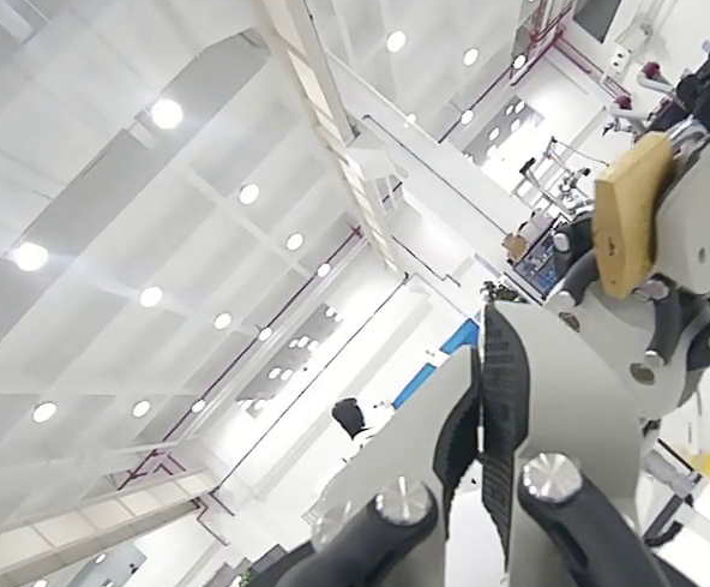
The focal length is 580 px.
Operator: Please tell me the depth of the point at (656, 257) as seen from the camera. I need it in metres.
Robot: 0.179 m
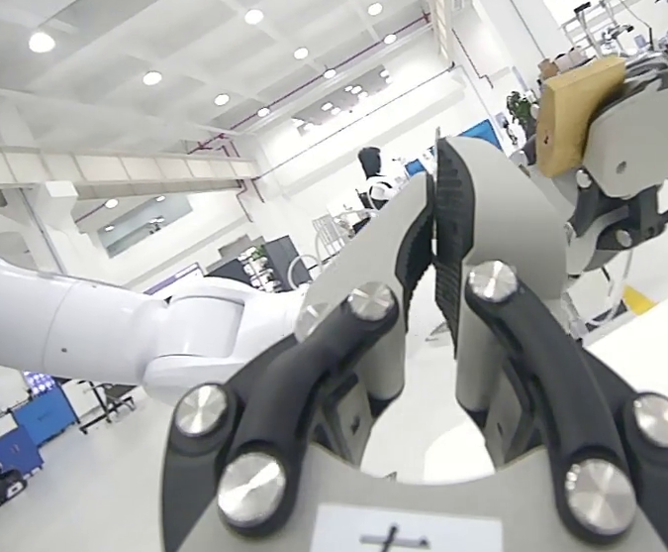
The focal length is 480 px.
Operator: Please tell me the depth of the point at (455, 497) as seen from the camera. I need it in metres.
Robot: 0.070 m
